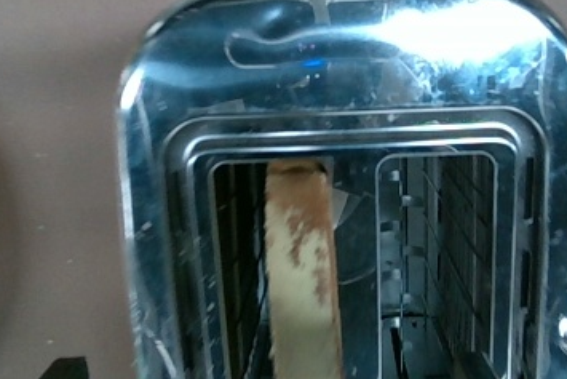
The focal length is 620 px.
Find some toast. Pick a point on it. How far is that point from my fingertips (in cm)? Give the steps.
Where the fingertips would meet: pixel (272, 365), depth ≈ 16.4 cm
Toast: pixel (305, 330), depth ≈ 18.0 cm
Forward = object depth − fingertip depth = 18.0 − 16.4 = 1.6 cm
Right of the fingertips ≈ 0.9 cm
Down from the fingertips ≈ -0.5 cm
Straight-line distance = √(forward² + right² + down²) = √(1.6² + 0.9² + (-0.5)²) = 1.9 cm
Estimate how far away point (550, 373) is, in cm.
21.2
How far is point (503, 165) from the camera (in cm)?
19.5
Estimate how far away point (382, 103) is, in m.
0.187
